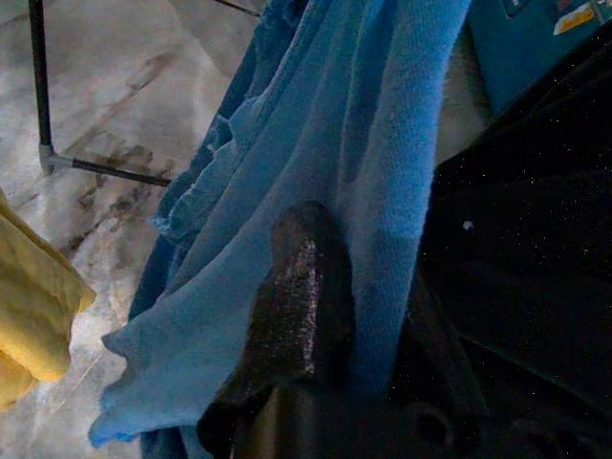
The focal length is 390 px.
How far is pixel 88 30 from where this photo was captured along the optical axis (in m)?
0.904

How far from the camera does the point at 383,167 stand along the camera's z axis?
0.214 feet

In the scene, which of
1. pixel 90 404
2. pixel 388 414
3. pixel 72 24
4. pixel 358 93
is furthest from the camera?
pixel 72 24

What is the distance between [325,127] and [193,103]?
0.904m

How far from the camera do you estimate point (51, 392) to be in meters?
0.613

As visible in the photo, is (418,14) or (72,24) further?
(72,24)

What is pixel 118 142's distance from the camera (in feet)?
2.658

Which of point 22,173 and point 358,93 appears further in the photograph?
point 22,173

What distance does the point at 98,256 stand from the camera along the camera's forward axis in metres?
0.710

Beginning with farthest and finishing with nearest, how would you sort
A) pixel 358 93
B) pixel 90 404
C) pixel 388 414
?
pixel 90 404 → pixel 358 93 → pixel 388 414

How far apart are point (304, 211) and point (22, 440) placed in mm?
718

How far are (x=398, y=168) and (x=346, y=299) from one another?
0.075 feet

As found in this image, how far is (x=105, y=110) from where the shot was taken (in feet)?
2.724

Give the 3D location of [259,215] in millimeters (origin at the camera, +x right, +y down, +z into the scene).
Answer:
(-15, -3, 122)

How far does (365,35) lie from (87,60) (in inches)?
38.88

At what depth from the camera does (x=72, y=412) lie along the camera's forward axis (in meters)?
0.604

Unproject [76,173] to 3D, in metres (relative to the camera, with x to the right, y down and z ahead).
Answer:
(-0.448, -0.099, 0.751)

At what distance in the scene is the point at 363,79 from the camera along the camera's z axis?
0.085 m

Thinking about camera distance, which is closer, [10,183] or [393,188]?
[393,188]

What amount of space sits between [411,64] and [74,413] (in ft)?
2.408

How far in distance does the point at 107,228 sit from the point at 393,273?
2.557ft

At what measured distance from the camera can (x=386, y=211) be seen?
63 mm

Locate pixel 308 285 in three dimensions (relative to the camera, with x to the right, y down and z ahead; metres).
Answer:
(0.000, 0.009, 0.060)
